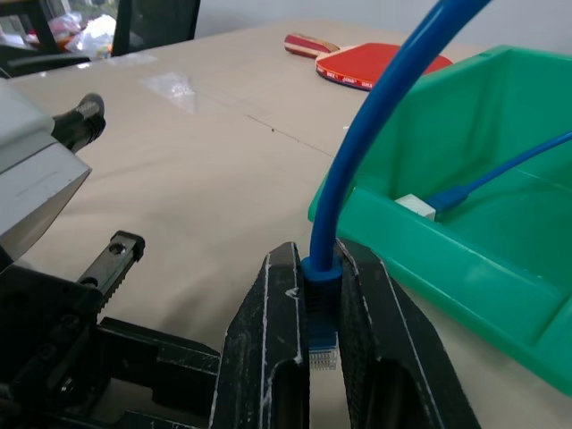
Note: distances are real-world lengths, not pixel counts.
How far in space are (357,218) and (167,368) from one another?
0.10m

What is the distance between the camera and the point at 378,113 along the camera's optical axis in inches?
2.49

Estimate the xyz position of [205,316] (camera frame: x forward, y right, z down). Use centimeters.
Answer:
(16.0, -3.4, 4.6)

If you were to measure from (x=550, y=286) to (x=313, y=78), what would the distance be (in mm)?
380

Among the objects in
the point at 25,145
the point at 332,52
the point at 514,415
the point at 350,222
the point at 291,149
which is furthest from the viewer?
the point at 332,52

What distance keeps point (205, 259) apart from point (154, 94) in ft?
0.95

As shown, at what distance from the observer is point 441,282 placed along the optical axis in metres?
0.13

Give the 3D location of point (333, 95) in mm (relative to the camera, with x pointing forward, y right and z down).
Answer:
(387, 58, -133)

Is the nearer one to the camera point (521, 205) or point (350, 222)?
point (350, 222)

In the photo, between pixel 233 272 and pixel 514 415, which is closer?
pixel 514 415

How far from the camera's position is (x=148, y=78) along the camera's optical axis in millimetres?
452

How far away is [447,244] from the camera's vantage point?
13.2 cm

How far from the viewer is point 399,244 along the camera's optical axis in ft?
0.47

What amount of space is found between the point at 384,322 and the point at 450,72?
0.17 m

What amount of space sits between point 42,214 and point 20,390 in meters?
0.04

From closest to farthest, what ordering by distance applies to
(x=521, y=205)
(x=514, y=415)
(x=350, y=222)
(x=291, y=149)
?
(x=514, y=415)
(x=350, y=222)
(x=521, y=205)
(x=291, y=149)

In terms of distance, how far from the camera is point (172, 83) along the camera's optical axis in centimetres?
43.0

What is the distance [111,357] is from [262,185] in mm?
148

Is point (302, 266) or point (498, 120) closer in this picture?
point (302, 266)

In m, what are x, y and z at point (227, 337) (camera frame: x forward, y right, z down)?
(0.064, -0.010, 0.022)

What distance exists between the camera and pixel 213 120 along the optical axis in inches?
13.43

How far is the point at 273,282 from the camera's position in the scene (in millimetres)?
73

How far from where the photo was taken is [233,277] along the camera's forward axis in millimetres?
177
